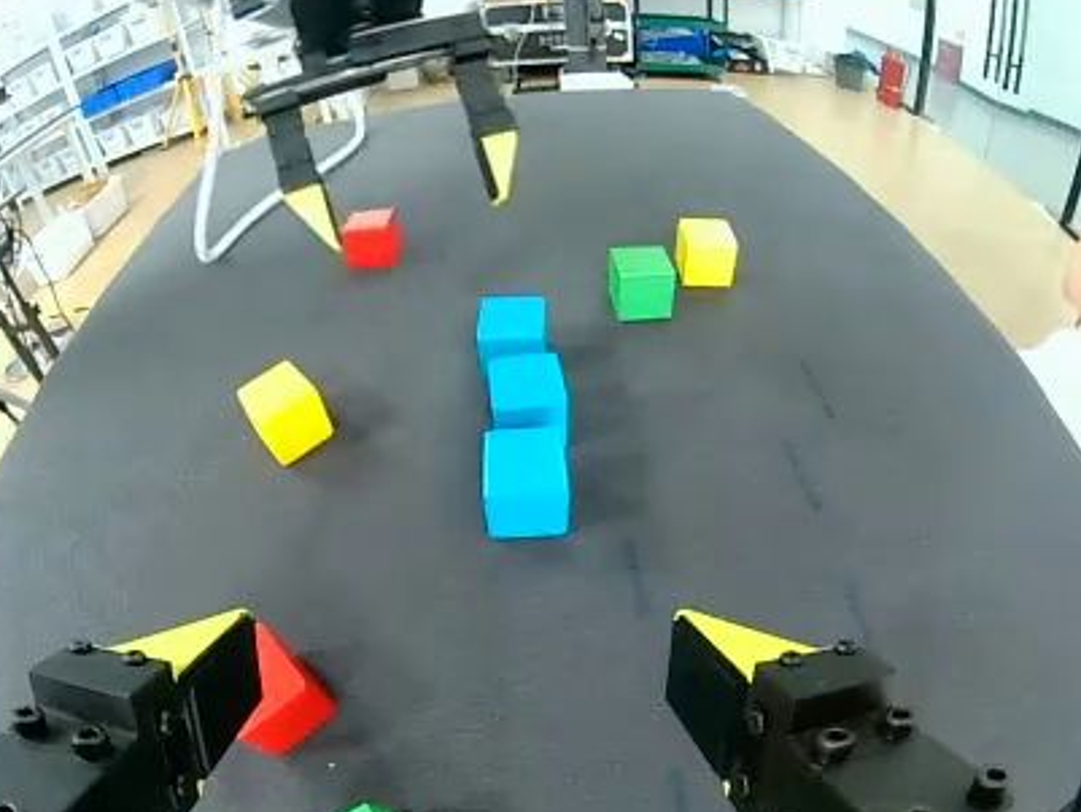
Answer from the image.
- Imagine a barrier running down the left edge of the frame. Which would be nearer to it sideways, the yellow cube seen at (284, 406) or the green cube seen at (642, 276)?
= the yellow cube
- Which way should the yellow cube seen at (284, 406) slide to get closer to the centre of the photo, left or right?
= right
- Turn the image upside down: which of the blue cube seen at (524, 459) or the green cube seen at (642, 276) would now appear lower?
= the green cube
